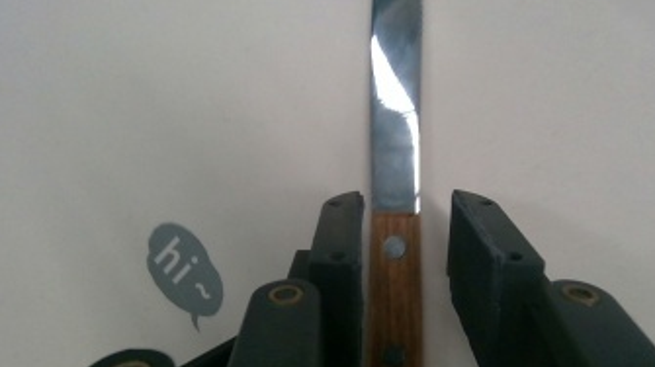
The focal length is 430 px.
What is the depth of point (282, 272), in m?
0.12
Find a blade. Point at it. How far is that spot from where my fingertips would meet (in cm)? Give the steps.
Where the fingertips would meet: at (400, 235), depth: about 11.2 cm
Blade: at (397, 0), depth: about 13.0 cm
Forward = object depth - fingertip depth = 13.0 - 11.2 = 1.8 cm
Right of the fingertips: about 0.1 cm
Down from the fingertips: about -7.1 cm
Straight-line distance = sqrt(forward^2 + right^2 + down^2) = sqrt(1.8^2 + 0.1^2 + (-7.1)^2) = 7.3 cm
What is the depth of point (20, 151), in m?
0.14
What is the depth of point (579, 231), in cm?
11.6
